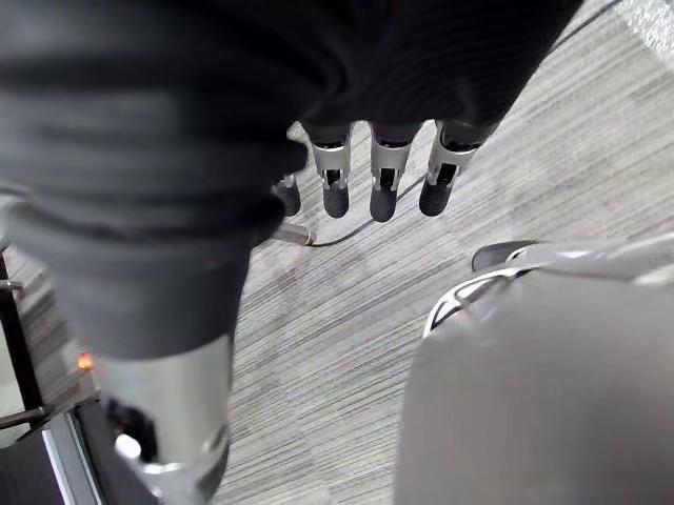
Quick sanity check: the surface at <631, 417> more than 28 cm out from the camera?
no

Give an estimate of the distance between the surface at <567, 301> and the surface at <361, 208>.
It's about 45.7 cm.

What distance is the surface at <200, 435> from the camera at?
Maybe 6.9 cm.

In this picture, how far from the camera is the surface at <567, 301>?
It's roughly 17.4 cm from the lens.

Estimate the true distance between the surface at <200, 435> and the surface at <670, 356>.
Close to 17.1 cm.

If you stretched a string from the surface at <631, 417> straight to the surface at <543, 437>, how long would it be?
Roughly 3.0 cm in a straight line.

From this vantage point, how far off is the surface at <172, 478>?
The depth is 7.0 cm.

Which is farther from the spot the photo was taken from, the surface at <670, 356> or the surface at <361, 208>?
That would be the surface at <361, 208>.

